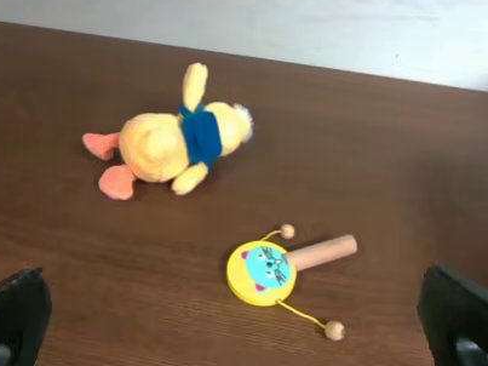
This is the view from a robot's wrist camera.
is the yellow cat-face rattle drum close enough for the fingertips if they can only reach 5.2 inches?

No.

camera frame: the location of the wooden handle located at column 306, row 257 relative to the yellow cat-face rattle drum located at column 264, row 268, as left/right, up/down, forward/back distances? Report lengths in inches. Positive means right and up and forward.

1.3, 0.2, 0.4

